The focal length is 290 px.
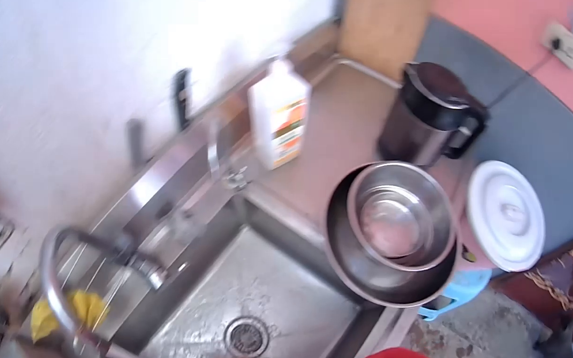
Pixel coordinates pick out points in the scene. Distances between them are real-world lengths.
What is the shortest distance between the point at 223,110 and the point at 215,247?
0.347 m

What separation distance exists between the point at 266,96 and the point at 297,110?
0.074m

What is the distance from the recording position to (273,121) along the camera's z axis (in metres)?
0.540

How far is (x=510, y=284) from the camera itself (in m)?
1.370

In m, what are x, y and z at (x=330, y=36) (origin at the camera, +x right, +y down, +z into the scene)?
(0.141, -0.458, 0.836)

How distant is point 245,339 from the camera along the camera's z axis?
66.8 cm

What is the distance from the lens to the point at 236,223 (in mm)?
741

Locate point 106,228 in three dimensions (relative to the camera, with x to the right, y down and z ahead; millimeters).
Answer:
(-333, 87, 454)

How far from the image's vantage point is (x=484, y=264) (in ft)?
2.872

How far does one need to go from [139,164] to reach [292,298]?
1.678 feet

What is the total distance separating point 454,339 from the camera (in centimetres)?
123.5

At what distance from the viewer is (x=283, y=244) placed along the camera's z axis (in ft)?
2.583

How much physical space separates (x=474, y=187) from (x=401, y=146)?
0.273m

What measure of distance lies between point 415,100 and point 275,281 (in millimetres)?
578

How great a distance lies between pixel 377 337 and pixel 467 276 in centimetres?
64.1

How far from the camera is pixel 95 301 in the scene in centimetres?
37.8

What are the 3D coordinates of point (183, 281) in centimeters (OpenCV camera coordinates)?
(-27.2, 27.0, 69.5)

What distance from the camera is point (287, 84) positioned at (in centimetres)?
50.0
